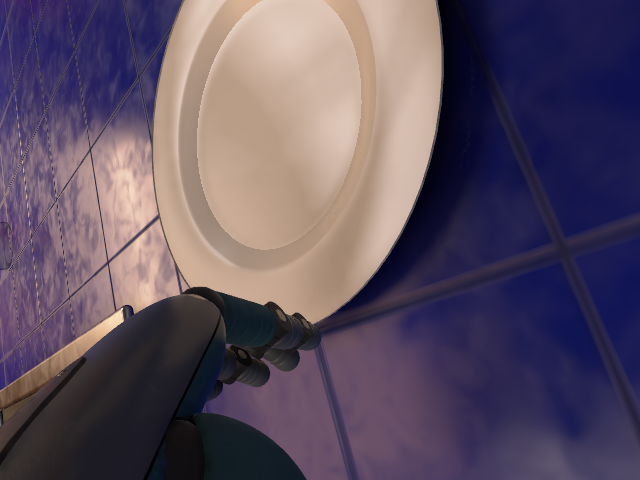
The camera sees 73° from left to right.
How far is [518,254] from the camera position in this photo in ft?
0.65

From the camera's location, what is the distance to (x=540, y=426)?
0.19m

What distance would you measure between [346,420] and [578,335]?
14.8 cm

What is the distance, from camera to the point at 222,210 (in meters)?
0.35

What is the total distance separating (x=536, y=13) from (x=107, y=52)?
509 millimetres

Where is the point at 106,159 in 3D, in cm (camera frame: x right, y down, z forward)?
(-26.5, -10.0, 53.5)

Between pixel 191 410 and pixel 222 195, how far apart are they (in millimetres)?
271

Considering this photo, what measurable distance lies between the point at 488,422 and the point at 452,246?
8.7 cm

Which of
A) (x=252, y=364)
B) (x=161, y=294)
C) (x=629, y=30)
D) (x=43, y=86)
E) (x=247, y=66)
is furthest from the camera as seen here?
(x=43, y=86)

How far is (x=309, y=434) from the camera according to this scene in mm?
294

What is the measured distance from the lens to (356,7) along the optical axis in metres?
0.24

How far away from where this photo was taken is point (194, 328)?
0.378ft

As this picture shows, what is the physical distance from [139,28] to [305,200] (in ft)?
1.08

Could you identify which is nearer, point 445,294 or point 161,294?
point 445,294

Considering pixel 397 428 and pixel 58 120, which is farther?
pixel 58 120

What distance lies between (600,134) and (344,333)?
0.17m

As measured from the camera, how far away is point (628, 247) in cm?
17.0

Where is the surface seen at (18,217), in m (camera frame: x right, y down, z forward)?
(-0.590, -0.044, 0.843)

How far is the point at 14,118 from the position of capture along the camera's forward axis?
0.86 meters

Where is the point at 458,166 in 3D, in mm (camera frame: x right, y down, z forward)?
(70, -37, 219)

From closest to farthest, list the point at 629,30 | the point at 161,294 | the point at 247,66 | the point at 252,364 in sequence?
the point at 629,30, the point at 252,364, the point at 247,66, the point at 161,294

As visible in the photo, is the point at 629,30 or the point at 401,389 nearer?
the point at 629,30

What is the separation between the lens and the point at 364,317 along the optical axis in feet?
0.85
